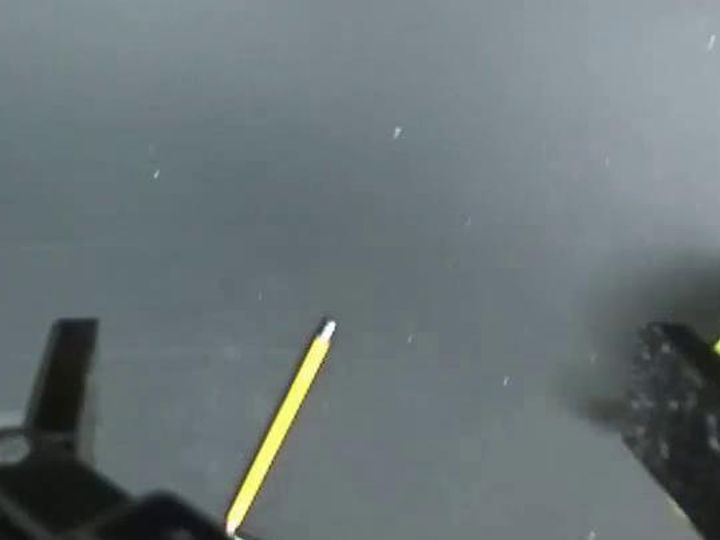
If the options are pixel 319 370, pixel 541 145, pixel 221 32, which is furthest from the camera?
pixel 319 370

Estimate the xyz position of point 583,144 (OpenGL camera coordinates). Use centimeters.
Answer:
(10.4, 6.1, -49.4)

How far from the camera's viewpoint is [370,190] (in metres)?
0.498

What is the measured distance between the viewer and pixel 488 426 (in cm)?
55.4

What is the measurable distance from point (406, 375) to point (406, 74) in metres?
0.163

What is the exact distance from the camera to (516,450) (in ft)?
1.841

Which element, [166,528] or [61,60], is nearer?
[166,528]

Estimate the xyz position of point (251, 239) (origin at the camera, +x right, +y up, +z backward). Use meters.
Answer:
(-0.056, 0.016, -0.506)

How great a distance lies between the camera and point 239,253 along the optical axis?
509 mm

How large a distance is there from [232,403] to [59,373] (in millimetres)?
416

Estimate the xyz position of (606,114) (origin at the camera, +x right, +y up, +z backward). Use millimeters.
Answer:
(113, 74, -489)

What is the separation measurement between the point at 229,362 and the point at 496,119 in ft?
0.616

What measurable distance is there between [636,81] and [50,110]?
0.918 ft

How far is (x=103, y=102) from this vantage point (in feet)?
1.552

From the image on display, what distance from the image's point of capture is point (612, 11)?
470 mm

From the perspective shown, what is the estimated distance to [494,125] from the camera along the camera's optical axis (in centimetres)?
48.8

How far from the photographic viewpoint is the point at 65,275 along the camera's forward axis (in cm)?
50.9

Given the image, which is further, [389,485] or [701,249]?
[389,485]

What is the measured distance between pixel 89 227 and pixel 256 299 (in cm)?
9.6

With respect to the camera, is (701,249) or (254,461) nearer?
(701,249)

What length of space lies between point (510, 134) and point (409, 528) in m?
0.235

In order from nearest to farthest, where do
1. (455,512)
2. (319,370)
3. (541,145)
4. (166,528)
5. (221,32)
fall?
(166,528)
(221,32)
(541,145)
(319,370)
(455,512)

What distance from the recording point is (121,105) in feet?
1.556
